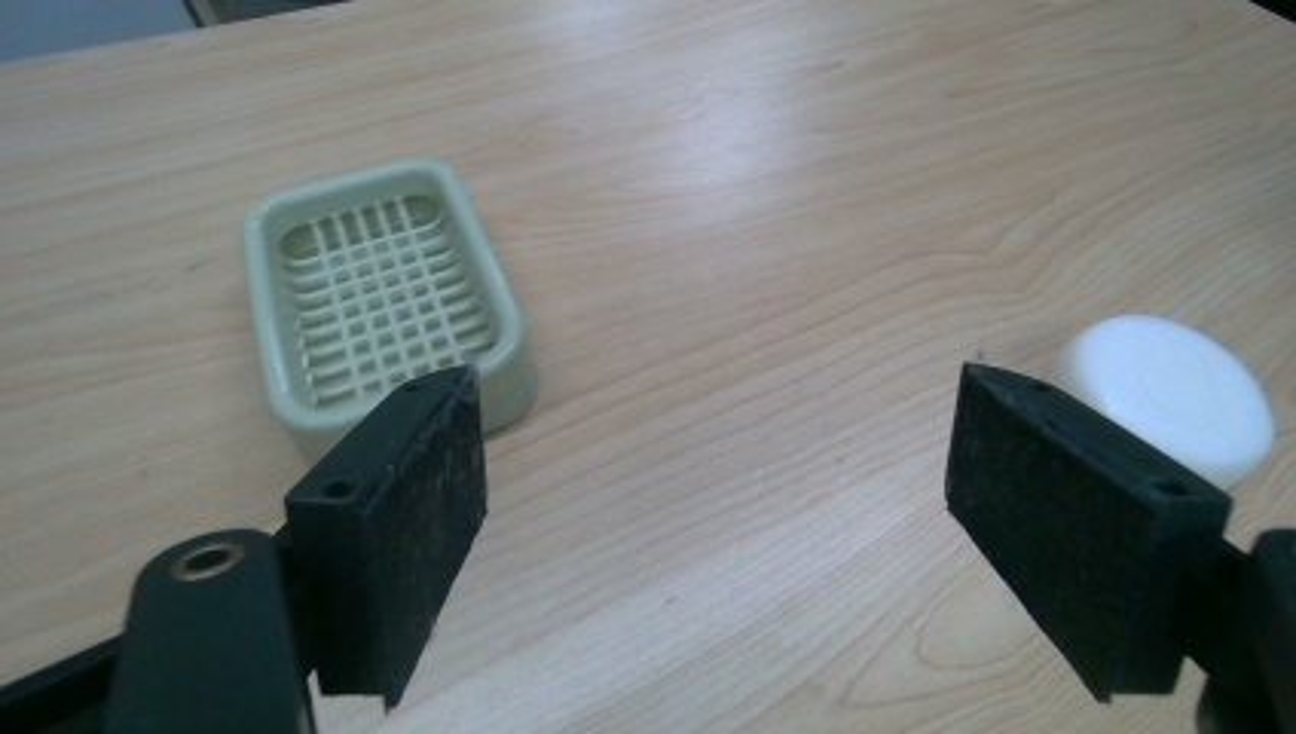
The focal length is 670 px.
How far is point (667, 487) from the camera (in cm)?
22.9
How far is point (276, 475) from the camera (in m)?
0.228
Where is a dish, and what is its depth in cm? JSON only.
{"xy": [383, 301], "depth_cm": 25.4}
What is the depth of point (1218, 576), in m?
0.064
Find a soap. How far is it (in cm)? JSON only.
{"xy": [1172, 392], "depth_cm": 21.5}
